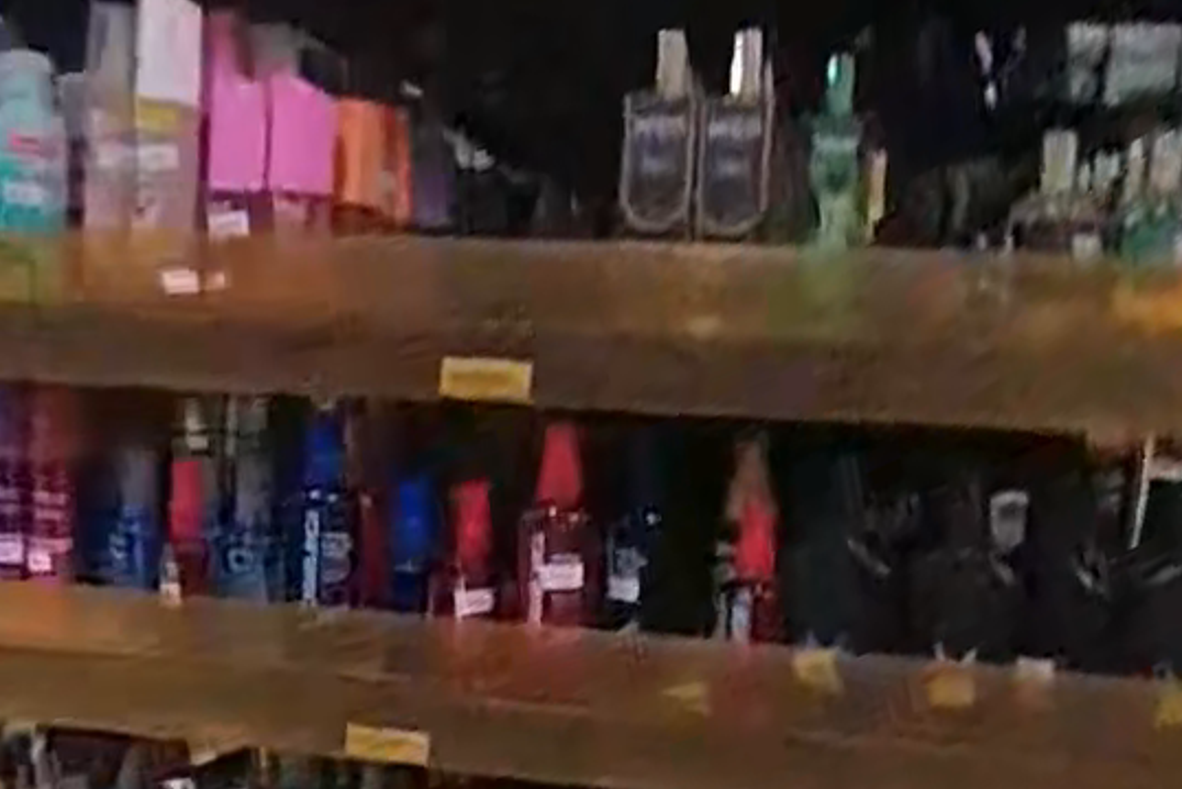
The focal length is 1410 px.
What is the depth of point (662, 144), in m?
0.71
